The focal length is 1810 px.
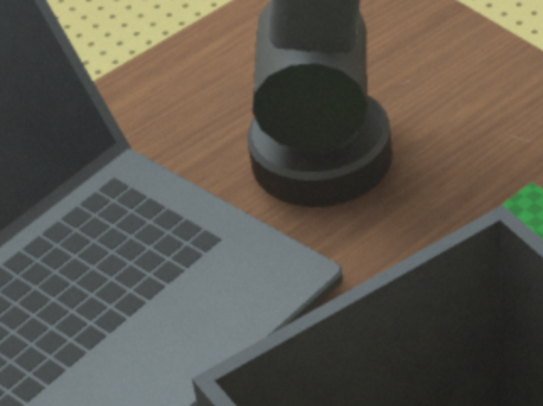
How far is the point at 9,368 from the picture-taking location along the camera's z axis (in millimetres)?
1226

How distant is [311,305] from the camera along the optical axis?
1.244 meters

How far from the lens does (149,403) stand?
3.904ft

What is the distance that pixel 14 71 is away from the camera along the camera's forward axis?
1319 millimetres

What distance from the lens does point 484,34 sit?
4.753ft

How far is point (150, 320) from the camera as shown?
1.244 m

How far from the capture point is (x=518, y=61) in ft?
4.657

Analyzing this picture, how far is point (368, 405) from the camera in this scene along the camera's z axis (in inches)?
39.67
